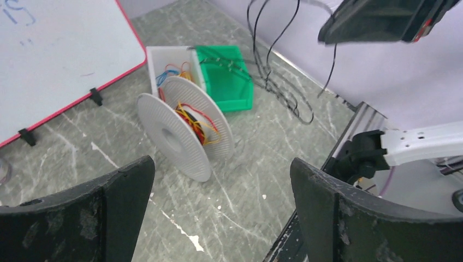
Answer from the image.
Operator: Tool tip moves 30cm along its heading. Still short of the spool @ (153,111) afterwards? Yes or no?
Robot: no
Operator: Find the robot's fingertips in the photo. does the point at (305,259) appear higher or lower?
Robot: In the photo, the point at (305,259) appears lower than the robot's fingertips.
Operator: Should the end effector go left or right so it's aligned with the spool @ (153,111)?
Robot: Easy: left.
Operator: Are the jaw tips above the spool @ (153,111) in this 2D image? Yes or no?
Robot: No.
